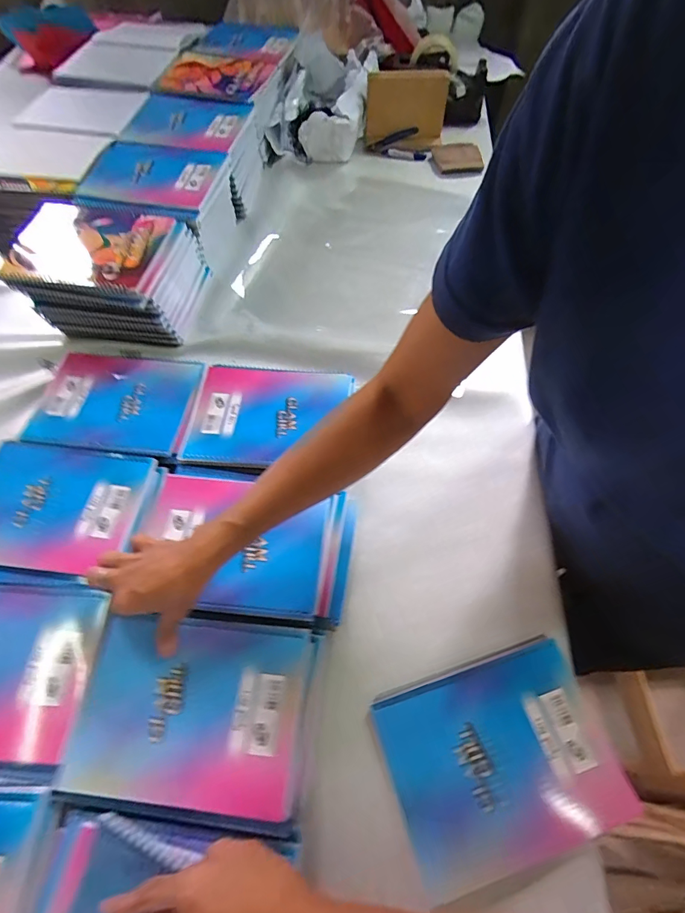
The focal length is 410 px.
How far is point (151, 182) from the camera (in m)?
0.642
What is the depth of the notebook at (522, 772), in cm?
37.6
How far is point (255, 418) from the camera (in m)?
0.529
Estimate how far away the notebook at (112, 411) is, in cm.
54.8
